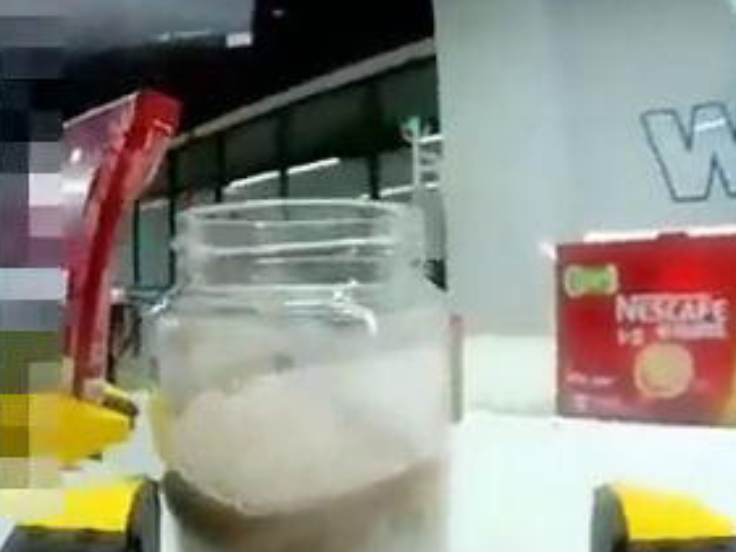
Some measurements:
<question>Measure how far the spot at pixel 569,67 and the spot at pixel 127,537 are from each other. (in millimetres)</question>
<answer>Around 2834 millimetres.</answer>
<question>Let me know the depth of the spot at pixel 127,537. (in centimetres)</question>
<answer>It's 8.3 centimetres away.</answer>
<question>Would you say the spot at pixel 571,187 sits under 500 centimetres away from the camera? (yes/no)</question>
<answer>Yes.</answer>
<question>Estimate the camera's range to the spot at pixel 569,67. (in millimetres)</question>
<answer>Its depth is about 2490 millimetres.</answer>
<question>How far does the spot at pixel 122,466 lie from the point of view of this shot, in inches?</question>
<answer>The camera is 11.9 inches from the spot at pixel 122,466.</answer>
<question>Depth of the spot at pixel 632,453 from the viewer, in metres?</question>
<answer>That's 0.296 metres.</answer>
